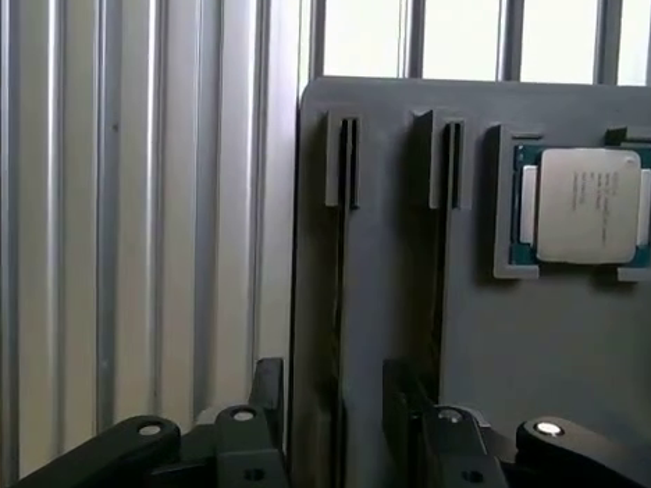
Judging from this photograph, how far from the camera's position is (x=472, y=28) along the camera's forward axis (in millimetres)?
222

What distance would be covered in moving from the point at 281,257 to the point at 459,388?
8.9 cm

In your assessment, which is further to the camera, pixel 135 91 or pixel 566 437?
pixel 135 91

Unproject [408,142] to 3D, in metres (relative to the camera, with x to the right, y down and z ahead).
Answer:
(0.032, -0.040, 0.216)

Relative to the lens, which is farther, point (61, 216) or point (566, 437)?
point (61, 216)

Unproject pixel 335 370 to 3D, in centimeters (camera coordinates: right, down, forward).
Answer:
(0.4, 4.9, 21.2)

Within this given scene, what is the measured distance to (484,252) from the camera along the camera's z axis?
0.22 meters

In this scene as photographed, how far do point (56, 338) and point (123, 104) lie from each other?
3.96 inches

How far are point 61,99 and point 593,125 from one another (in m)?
0.21

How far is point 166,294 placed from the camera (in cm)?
22.3

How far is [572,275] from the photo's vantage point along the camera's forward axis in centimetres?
22.4

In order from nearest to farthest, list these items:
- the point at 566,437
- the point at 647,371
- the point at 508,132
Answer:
the point at 566,437, the point at 508,132, the point at 647,371

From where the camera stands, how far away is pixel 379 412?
0.731 feet

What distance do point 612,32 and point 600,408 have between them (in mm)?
154

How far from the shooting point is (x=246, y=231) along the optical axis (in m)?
0.22

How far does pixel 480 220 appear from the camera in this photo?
0.721 ft

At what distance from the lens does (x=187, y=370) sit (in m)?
0.23

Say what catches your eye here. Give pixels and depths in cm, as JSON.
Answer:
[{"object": "table", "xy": [59, 235], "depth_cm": 21.9}, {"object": "processor", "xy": [580, 206], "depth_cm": 20.7}, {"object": "ram", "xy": [340, 277], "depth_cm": 20.8}, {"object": "grey tray", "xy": [544, 359], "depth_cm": 22.6}]
